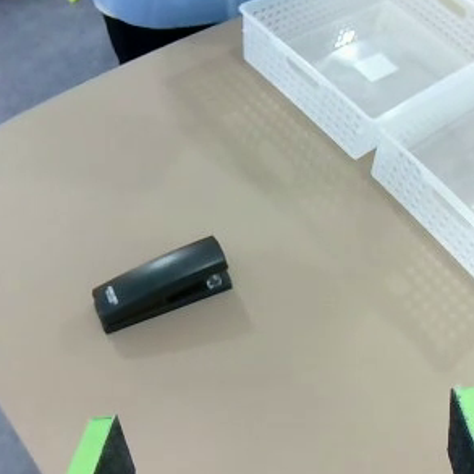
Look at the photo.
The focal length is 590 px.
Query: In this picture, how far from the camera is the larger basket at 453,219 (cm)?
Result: 52.9 centimeters
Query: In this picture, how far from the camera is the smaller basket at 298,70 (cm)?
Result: 59.4 centimeters
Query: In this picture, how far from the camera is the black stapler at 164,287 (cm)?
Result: 47.5 centimeters
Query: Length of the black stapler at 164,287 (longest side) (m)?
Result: 0.114 meters
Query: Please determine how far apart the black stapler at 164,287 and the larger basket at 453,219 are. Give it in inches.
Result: 10.8 inches
